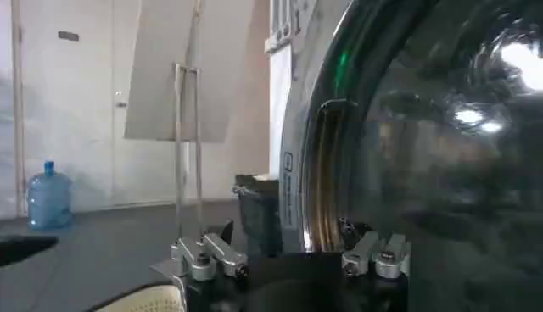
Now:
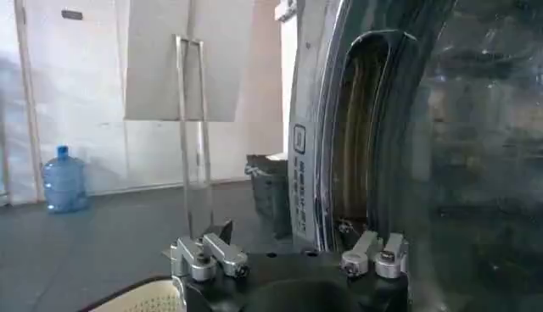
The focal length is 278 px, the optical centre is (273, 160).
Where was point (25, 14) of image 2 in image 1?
[22, 34]
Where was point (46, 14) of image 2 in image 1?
[43, 34]
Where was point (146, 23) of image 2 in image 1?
[150, 52]
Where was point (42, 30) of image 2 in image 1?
[38, 49]
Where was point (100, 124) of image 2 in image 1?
[89, 141]
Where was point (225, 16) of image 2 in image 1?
[221, 48]
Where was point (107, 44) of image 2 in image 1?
[101, 64]
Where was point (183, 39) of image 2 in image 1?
[182, 67]
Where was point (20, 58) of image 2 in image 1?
[13, 75]
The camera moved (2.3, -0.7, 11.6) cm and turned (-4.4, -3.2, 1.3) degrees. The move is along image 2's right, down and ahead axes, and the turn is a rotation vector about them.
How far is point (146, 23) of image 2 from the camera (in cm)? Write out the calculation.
Match in image 1: (150, 52)
Lens distortion: small
Corrected for the turn = (150, 52) rotated by (4.4, 3.2, -1.3) degrees = (162, 32)
Parallax in x = 162 − 146 = 16 px
Pixels from centre = 162 − 273 = -111 px
Depth = (focal length × move right − pixels from centre × move ahead) / parallax = (278 × 2.3 − (-111) × 11.6) / 16 = (639.4 − (-1287.6)) / 16 = 1927 / 16 = 120.4 cm
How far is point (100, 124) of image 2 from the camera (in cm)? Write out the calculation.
Match in image 1: (89, 141)
Lens distortion: small
Corrected for the turn = (89, 141) rotated by (4.4, 3.2, -1.3) degrees = (109, 124)
Parallax in x = 109 − 100 = 9 px, too small to triangulate
Estimated depth ≈ 305.9 cm
